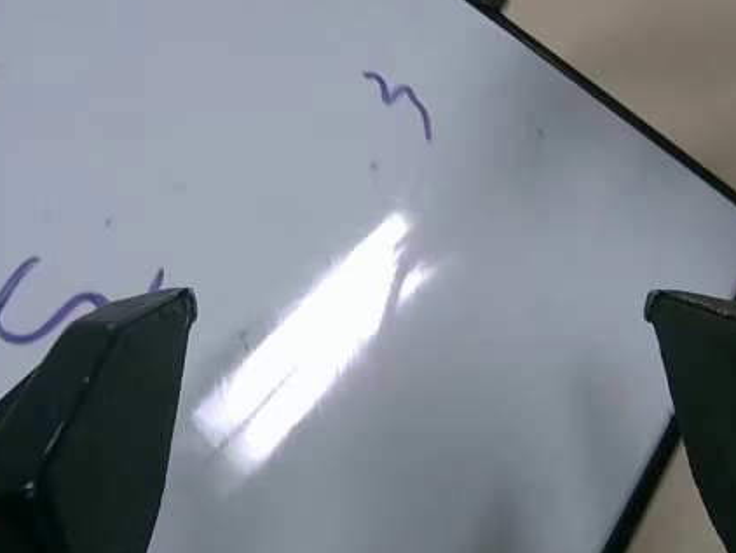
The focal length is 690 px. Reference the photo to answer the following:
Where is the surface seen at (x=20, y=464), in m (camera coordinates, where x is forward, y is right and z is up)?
(0.060, -0.030, -0.017)

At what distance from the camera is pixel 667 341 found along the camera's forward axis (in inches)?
3.99

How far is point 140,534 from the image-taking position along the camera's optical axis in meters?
0.081

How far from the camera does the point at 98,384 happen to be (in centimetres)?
6.9

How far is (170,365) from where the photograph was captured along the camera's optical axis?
9.4 cm

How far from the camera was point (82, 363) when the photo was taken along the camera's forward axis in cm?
7.0

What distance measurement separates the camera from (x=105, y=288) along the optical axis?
0.534ft

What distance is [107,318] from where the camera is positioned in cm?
8.0

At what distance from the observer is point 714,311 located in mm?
88

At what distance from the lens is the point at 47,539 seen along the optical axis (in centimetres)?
6.2
